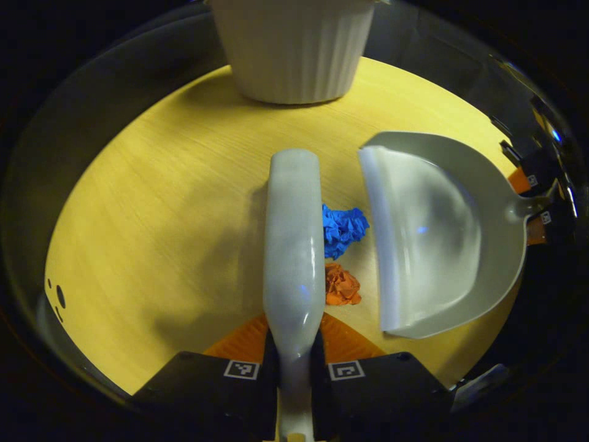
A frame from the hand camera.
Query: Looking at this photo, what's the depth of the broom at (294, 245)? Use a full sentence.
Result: The z-distance from the camera to the broom at (294, 245) is 11.0 cm.
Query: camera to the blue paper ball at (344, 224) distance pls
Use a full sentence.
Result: The z-distance from the camera to the blue paper ball at (344, 224) is 14.7 cm.
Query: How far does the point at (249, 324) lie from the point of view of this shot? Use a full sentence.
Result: From the viewpoint of this photo, the point at (249, 324) is 11.1 cm away.
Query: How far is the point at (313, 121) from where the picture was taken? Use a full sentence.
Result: The point at (313, 121) is at a depth of 20.6 cm.
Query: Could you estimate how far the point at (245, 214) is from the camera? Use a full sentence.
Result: Judging by eye, the point at (245, 214) is 17.1 cm from the camera.
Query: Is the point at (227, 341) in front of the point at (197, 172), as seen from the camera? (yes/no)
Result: yes
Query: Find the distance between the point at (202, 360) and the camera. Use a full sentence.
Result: From the viewpoint of this photo, the point at (202, 360) is 6.0 cm away.
